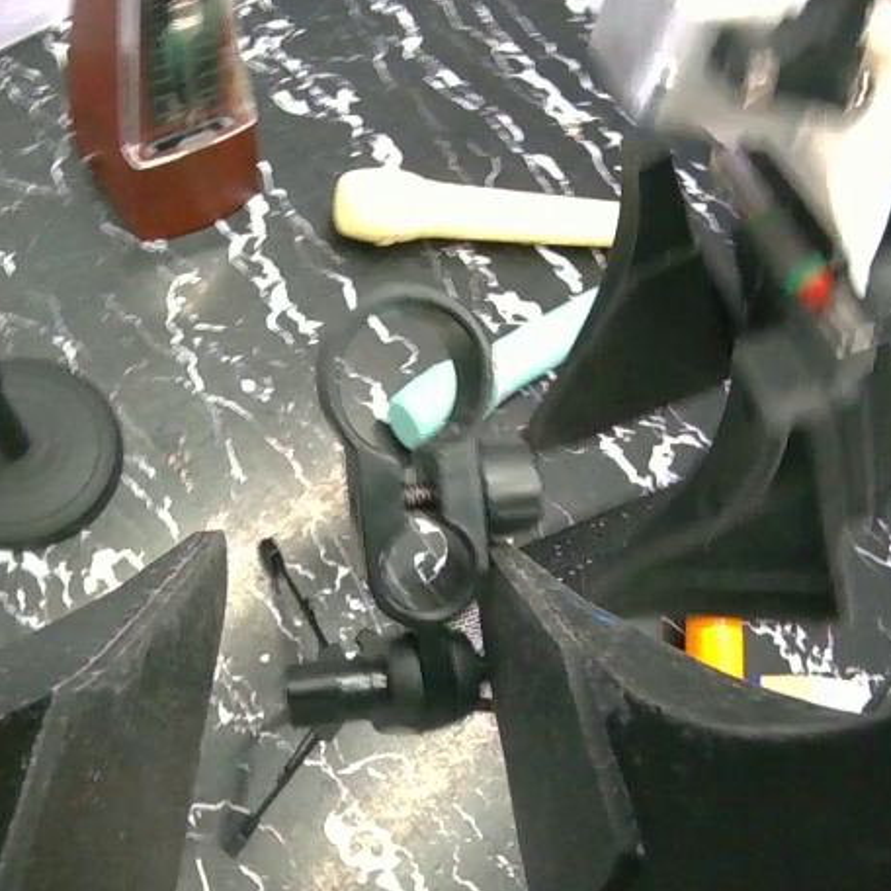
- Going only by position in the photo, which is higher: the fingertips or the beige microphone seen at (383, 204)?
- In the photo, the beige microphone seen at (383, 204) appears higher than the fingertips.
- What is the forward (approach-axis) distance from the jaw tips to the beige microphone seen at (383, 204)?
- 350 millimetres from the fingertips.
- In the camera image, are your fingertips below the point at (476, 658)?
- No.
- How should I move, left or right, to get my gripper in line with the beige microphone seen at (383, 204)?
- It's right for the beige microphone seen at (383, 204).
